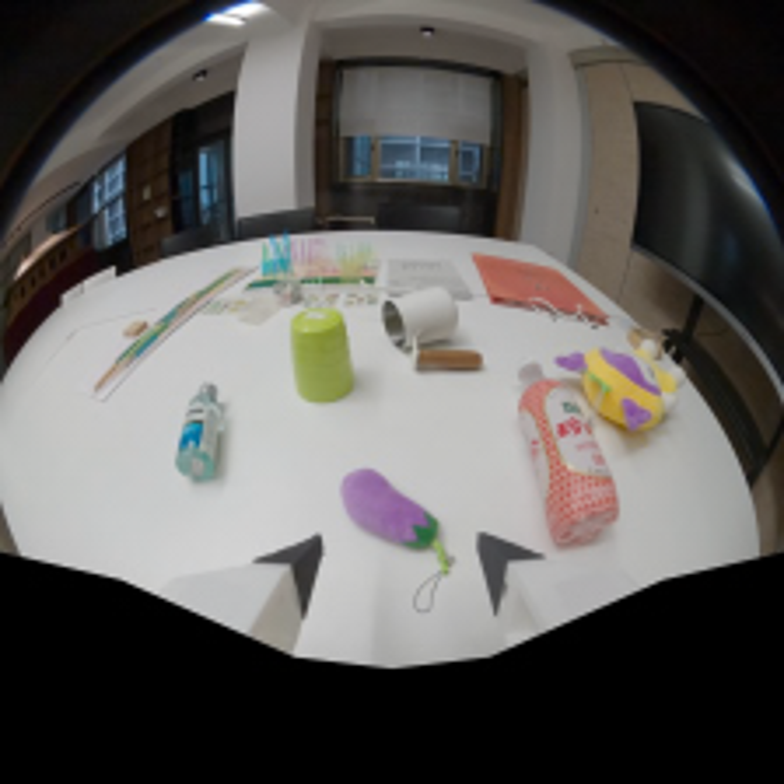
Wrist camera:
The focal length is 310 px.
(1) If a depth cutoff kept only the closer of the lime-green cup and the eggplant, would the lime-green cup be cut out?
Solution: Yes
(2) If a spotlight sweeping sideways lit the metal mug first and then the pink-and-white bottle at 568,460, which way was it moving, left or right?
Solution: Right
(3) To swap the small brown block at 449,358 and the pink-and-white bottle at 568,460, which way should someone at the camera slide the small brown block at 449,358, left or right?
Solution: Right
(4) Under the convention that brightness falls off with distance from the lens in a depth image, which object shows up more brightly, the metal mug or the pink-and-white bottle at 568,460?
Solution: The pink-and-white bottle
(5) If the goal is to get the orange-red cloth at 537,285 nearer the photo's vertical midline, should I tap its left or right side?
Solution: Right
